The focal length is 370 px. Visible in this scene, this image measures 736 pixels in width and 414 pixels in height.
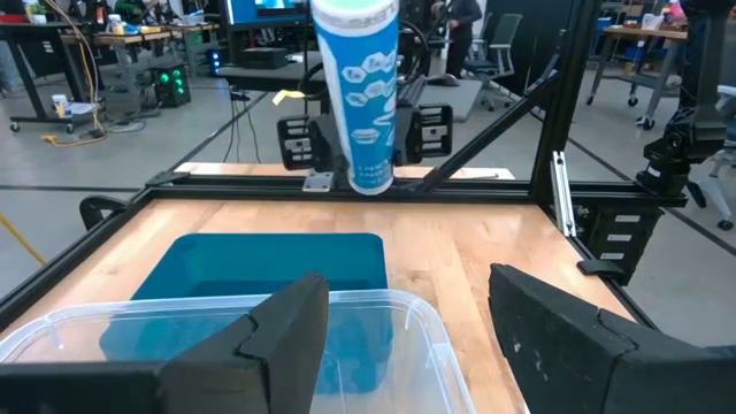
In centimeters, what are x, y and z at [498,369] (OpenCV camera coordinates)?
(12.9, 16.0, 37.4)

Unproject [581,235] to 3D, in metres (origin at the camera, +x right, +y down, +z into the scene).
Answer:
(0.416, 0.048, 0.733)

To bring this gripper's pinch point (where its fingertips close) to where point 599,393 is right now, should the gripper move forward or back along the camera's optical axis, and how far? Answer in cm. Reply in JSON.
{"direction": "back", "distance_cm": 4.8}

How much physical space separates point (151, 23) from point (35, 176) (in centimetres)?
268.6

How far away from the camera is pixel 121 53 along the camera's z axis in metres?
3.69

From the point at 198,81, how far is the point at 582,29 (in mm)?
5767

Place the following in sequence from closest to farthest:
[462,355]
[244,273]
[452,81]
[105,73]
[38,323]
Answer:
[38,323]
[462,355]
[244,273]
[452,81]
[105,73]

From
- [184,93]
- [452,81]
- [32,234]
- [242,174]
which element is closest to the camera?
[242,174]

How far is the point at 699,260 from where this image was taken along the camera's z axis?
1.93 m

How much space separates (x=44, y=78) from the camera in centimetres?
380.1

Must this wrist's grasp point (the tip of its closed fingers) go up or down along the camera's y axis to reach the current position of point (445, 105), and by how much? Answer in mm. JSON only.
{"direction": "up", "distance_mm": 126}

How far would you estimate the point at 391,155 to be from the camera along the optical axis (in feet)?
1.07

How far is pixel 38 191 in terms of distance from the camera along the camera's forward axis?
2496mm

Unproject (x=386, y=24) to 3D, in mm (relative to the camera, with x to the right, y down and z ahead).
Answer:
(8, -96, 191)

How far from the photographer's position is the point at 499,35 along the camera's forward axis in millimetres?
4355

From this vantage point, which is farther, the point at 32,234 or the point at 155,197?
the point at 32,234

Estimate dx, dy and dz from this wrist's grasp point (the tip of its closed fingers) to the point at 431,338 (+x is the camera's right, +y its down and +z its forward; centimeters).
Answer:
(2.7, 5.8, 11.5)

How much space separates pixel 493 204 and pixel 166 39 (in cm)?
511.1

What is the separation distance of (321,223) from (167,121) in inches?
158.71

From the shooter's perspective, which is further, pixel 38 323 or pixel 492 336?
pixel 492 336

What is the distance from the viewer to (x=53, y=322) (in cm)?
22.5

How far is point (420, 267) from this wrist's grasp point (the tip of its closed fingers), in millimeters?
419

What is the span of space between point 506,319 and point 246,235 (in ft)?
1.35

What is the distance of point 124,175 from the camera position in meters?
2.74

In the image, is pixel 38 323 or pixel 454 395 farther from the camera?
pixel 38 323

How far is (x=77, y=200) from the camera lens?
2391 mm

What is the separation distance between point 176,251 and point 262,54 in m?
0.86
